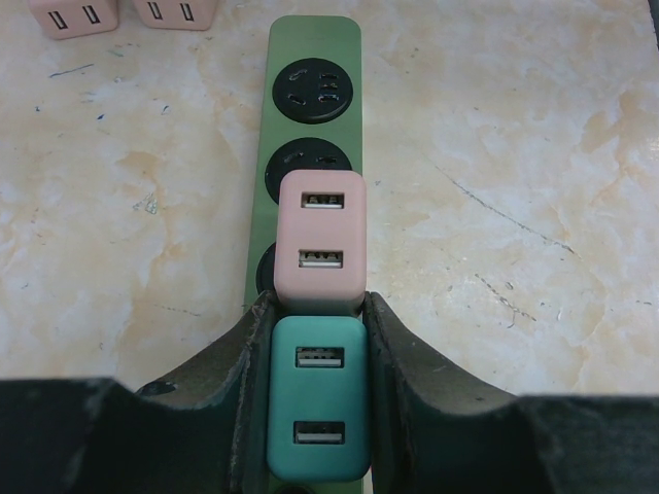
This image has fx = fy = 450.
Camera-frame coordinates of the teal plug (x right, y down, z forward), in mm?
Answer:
(-1, 35, 110)
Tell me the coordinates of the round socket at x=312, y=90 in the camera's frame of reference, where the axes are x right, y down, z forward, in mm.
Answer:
(-4, -72, 204)
